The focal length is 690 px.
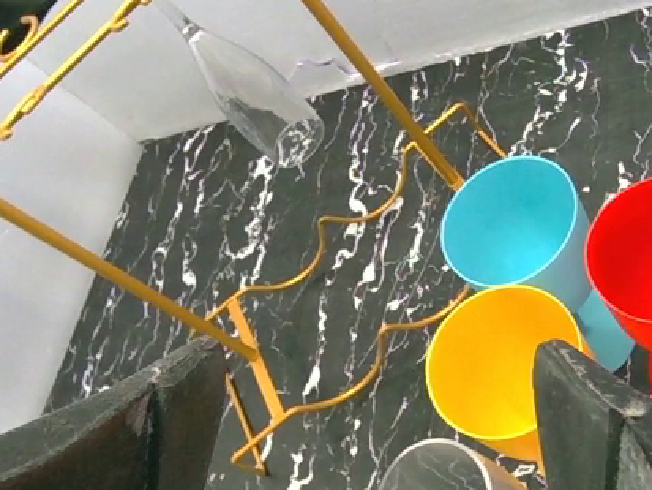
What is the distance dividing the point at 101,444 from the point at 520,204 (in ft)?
1.176

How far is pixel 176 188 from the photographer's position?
902 mm

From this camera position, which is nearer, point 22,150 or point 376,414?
point 376,414

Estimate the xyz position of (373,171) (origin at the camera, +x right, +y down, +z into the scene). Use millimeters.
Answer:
(51, -75, 709)

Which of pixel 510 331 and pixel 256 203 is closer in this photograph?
pixel 510 331

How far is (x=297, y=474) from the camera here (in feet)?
1.887

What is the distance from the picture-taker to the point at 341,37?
46.0cm

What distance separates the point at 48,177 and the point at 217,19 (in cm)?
31.0

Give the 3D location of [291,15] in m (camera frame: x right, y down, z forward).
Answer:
(-0.034, -0.245, 0.752)

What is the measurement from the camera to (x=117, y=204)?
0.979 metres

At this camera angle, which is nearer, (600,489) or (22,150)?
(600,489)

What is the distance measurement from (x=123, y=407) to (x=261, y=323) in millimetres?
590

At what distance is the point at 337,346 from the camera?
619mm

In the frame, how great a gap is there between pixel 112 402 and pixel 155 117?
2.966 ft

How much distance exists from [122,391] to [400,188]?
1.884 ft

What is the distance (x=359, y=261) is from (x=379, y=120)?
0.175m

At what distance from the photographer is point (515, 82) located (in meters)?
0.657

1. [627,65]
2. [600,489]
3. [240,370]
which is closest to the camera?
[600,489]

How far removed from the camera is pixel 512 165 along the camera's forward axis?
0.397 m

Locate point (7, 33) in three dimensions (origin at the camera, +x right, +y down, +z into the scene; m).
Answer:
(-0.220, -0.146, 0.512)

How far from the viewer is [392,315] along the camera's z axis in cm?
60.2

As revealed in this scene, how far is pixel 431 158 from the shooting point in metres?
0.551

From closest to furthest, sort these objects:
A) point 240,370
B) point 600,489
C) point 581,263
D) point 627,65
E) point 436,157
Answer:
point 600,489, point 581,263, point 436,157, point 627,65, point 240,370
